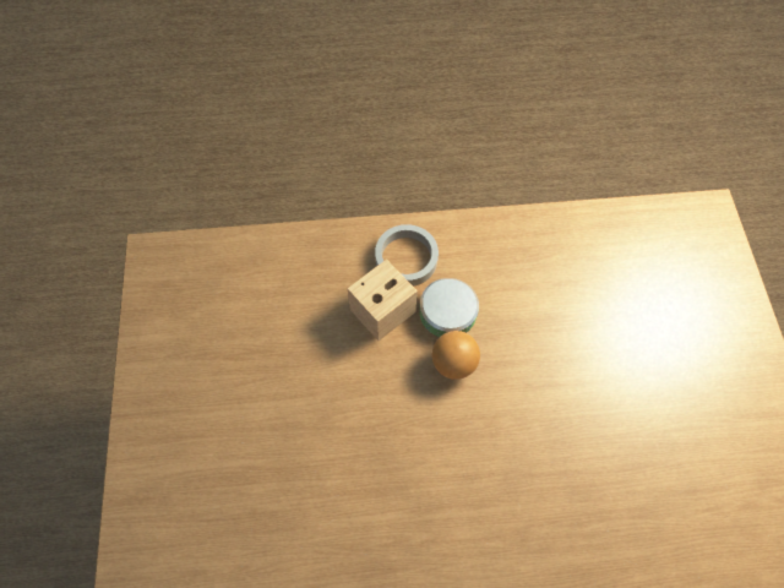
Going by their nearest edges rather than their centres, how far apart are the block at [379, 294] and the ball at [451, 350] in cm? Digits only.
6.2

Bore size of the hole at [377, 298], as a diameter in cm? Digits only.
1.6

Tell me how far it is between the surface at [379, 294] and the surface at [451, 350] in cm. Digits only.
12.6

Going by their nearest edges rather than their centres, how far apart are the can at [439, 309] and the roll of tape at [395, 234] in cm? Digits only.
1.8

